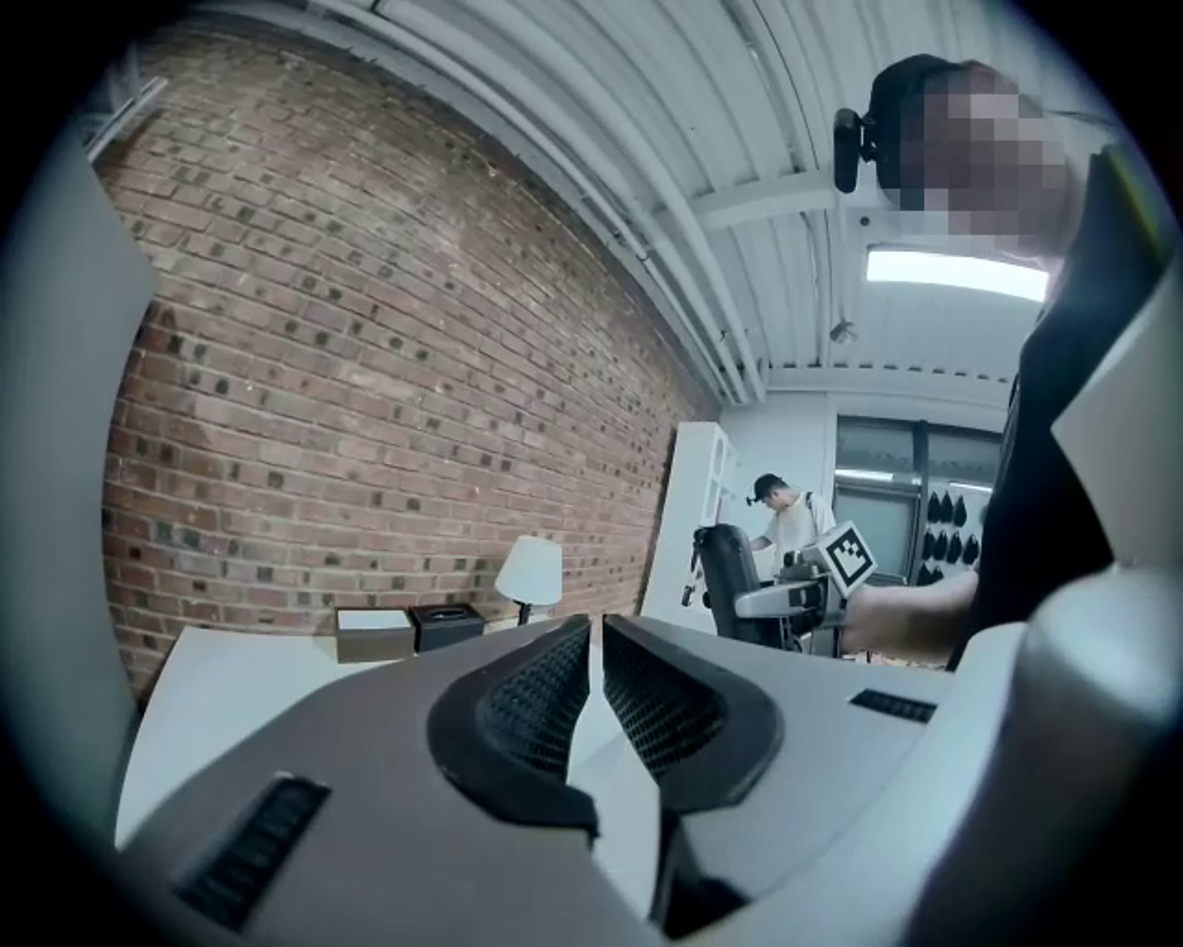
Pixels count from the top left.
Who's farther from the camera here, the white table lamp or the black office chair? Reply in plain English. Between the white table lamp and the black office chair, the greater distance from the camera belongs to the white table lamp.
